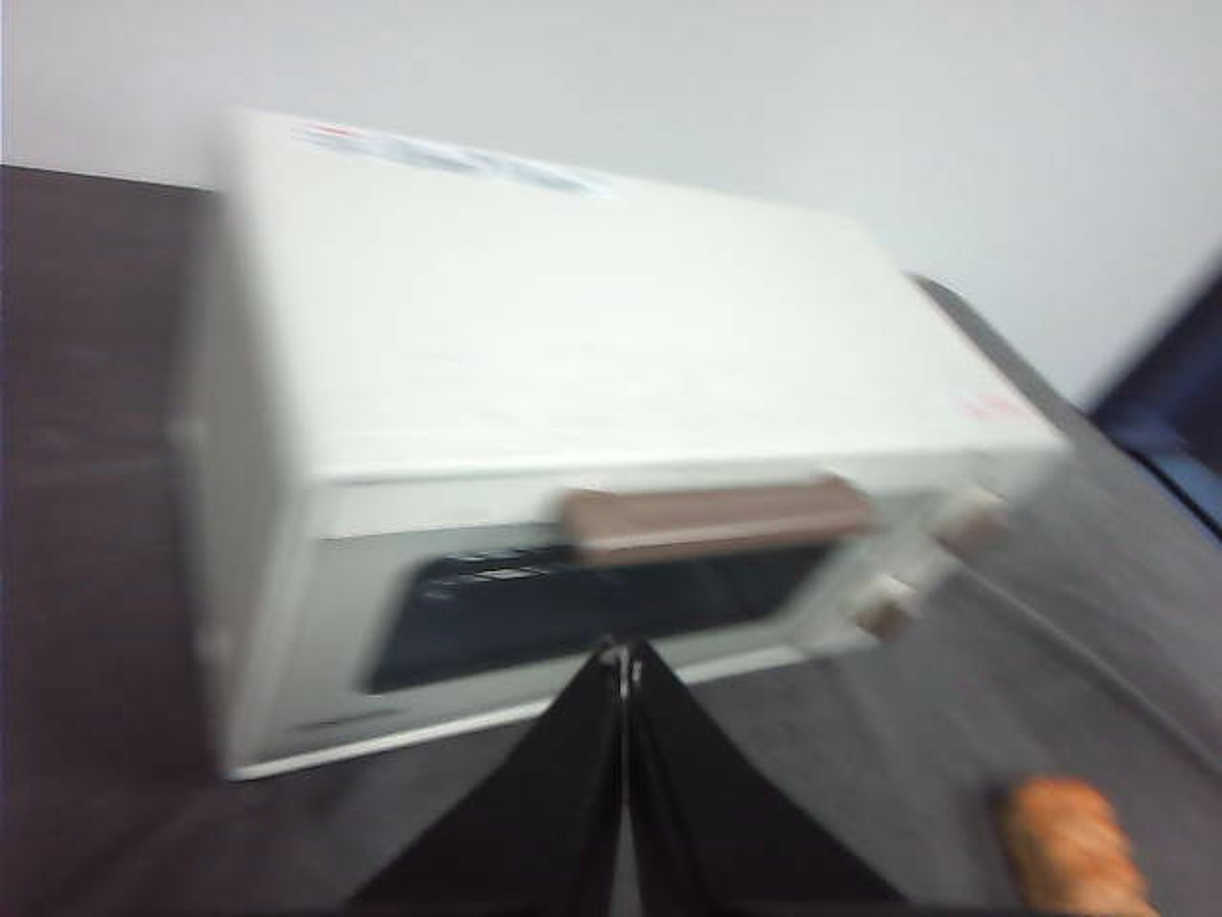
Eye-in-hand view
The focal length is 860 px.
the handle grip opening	2.4 cm
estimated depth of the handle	30.0 cm
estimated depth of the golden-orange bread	47.2 cm
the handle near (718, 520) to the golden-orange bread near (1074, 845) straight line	33.1 cm
